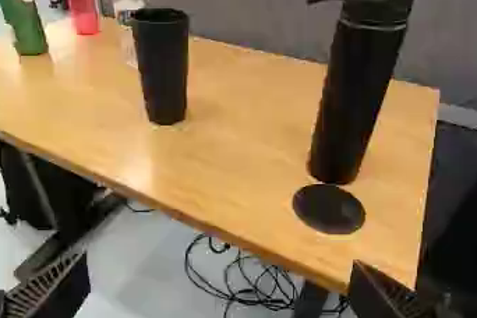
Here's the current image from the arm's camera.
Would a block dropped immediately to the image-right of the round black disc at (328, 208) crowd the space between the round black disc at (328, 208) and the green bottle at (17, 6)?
no
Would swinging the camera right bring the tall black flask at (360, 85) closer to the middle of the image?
yes
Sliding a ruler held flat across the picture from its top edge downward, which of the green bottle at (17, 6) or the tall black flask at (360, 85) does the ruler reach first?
the green bottle
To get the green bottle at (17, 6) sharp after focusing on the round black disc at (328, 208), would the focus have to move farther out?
yes
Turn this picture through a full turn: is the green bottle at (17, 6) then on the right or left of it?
left
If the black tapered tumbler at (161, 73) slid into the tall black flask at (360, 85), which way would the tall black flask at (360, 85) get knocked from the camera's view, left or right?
right
